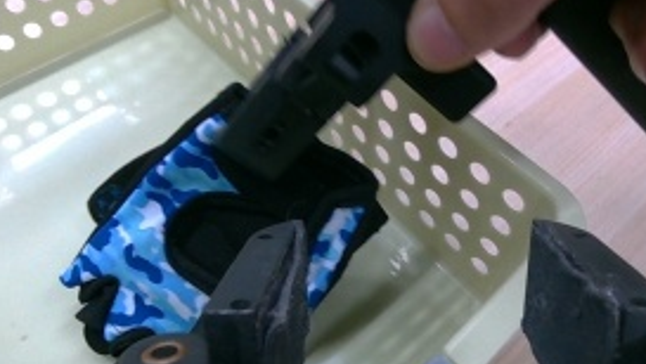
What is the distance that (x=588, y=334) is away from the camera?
0.073 m

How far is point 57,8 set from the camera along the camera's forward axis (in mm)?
301

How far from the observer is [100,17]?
1.043 feet

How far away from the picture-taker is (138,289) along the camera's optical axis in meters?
0.199

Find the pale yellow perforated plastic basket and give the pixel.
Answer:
[446,190]

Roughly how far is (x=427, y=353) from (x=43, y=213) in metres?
0.189

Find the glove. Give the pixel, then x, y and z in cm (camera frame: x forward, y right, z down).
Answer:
(154, 237), at (19.6, -6.1, 2.1)

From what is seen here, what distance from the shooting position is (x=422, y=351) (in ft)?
0.674

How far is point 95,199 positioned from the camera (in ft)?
0.775

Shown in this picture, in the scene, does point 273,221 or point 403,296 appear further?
point 403,296

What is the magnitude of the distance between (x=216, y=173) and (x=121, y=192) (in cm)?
5.4

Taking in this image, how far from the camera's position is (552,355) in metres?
0.084

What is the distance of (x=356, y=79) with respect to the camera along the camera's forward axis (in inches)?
4.66

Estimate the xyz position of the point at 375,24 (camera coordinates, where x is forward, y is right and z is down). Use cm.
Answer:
(11.3, 1.2, -3.4)

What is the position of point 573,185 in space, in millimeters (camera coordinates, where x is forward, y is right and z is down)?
(247, 127, 1)

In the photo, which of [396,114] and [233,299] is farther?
[396,114]

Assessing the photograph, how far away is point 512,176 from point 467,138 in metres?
0.020

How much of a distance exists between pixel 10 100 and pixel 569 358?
311mm

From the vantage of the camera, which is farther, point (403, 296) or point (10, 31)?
point (10, 31)
